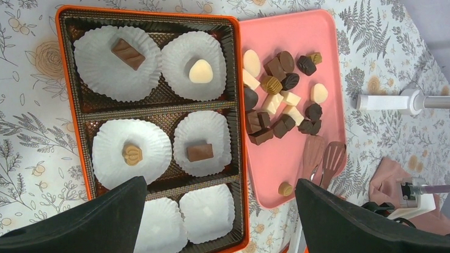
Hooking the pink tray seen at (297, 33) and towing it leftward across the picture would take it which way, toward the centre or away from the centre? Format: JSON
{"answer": "toward the centre"}
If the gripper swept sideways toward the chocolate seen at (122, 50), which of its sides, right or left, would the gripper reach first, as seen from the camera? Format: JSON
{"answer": "right"}
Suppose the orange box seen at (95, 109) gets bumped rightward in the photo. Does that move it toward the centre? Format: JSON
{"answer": "yes"}
